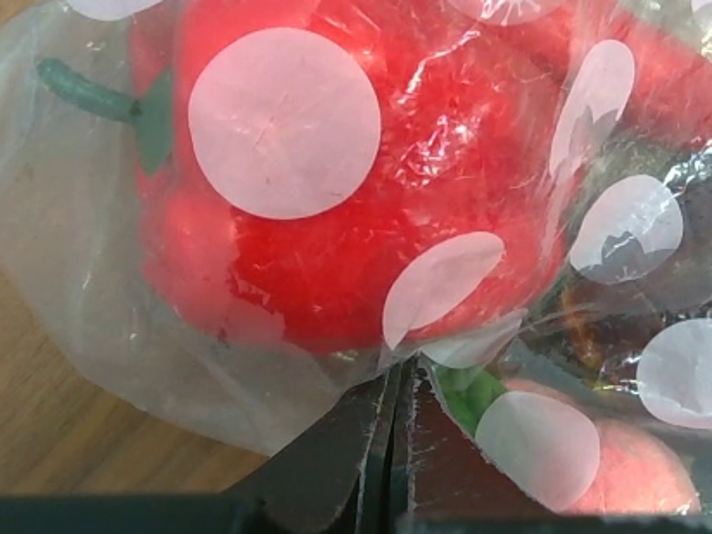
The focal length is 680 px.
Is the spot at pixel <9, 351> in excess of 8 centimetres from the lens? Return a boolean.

True

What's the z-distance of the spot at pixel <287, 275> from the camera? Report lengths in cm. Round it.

About 10 centimetres.

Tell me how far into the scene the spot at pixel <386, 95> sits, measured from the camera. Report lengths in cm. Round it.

10 centimetres, roughly.

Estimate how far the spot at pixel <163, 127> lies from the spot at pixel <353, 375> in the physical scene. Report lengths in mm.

Somewhere around 54 millimetres.

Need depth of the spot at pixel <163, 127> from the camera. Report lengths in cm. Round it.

Roughly 11 centimetres from the viewpoint.

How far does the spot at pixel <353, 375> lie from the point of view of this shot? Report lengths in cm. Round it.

I'd estimate 12 centimetres.

